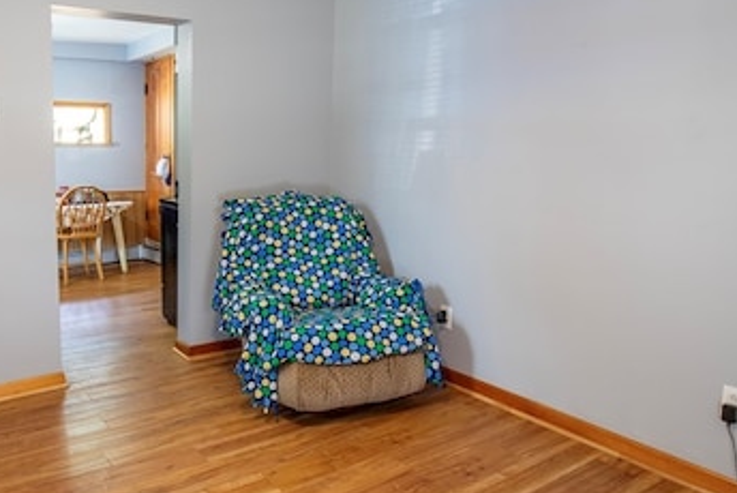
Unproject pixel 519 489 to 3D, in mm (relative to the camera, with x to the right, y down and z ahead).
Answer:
(536, 890, 2454)

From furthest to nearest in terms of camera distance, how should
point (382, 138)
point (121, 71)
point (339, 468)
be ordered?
point (121, 71), point (382, 138), point (339, 468)

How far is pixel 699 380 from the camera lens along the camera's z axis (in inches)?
100.0

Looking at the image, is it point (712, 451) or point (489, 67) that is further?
point (489, 67)

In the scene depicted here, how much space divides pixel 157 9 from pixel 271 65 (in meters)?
0.75

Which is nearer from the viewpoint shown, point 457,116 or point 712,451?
point 712,451

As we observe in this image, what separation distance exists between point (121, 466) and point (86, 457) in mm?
168

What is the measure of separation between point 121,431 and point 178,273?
1212 millimetres

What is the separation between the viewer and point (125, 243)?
629 cm

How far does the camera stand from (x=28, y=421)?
2690 mm

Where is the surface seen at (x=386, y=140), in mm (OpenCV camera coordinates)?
(85, -603, 3641)

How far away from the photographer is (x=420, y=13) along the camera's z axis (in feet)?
11.1

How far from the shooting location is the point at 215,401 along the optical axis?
9.96 ft

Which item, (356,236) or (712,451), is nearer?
(712,451)

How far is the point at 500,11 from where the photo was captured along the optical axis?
119 inches

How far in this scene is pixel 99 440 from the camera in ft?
8.42

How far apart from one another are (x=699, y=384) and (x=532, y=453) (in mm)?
669

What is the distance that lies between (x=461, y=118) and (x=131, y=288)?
10.8 feet

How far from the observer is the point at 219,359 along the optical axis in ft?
12.0

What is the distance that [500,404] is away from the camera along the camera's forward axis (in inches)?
126

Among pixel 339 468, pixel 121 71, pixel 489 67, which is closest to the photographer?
pixel 339 468

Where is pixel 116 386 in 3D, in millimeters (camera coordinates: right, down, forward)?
(-1302, 723, 3138)

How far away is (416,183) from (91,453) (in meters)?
2.09
